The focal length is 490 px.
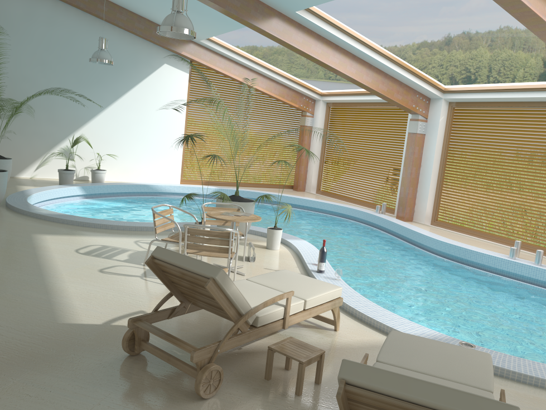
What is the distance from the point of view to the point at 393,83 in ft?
37.4

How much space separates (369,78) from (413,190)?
3.07m

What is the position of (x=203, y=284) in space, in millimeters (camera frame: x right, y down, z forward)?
(-484, 552, 3441)

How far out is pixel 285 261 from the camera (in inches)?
282

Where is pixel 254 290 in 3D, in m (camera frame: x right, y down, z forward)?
(-0.16, 0.74, 4.26)

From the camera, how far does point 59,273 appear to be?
5540 mm

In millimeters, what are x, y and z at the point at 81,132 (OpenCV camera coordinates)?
(-5126, -1951, 13245)

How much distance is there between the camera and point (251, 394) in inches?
135

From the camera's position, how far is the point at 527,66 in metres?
17.2

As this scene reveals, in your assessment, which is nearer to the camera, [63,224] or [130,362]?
[130,362]

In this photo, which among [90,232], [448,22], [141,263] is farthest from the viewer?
[448,22]

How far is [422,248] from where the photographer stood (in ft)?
34.4

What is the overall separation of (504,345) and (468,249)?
3.91m

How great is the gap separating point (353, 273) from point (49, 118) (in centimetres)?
923

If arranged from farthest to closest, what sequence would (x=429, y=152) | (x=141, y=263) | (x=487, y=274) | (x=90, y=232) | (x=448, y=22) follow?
(x=448, y=22)
(x=429, y=152)
(x=487, y=274)
(x=90, y=232)
(x=141, y=263)

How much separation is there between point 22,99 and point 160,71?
12.0ft

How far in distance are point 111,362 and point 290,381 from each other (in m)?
1.33

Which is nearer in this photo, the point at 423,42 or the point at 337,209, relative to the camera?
the point at 337,209

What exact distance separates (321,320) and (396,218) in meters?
8.22

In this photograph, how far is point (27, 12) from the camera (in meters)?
12.2

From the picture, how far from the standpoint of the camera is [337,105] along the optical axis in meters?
15.7

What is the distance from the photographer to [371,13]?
66.9ft

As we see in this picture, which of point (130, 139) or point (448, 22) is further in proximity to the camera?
point (448, 22)
